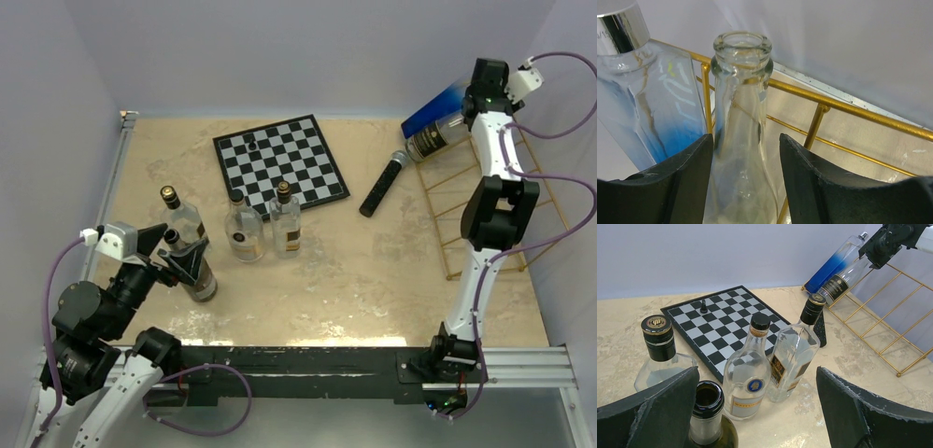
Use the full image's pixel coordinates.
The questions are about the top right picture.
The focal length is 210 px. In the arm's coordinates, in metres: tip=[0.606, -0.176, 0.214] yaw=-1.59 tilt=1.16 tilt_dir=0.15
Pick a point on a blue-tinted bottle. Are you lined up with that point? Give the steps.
Blue-tinted bottle: pixel (638, 106)
Where the gripper would land, going straight down: (745, 149)
Offset right in the image ~ -0.050 m
Offset up in the image ~ 0.023 m
Image right, in the arm's axes = (cos(yaw), sin(yaw)) = (cos(-1.59), sin(-1.59)) = (-0.019, -1.000)
Image up, in the arm's axes = (-sin(yaw), cos(yaw)) = (1.000, -0.019)
Move = offset right * image right + offset up * image up = -0.050 * (-0.019, -1.000) + 0.023 * (1.000, -0.019) = (0.024, 0.050) m
New position = tip + move = (0.606, -0.176) + (0.024, 0.050) = (0.630, -0.126) m
Length of the move = sqrt(0.024**2 + 0.050**2) = 0.055 m
Lined up (within 0.02 m)? 0.055 >= 0.02, so no
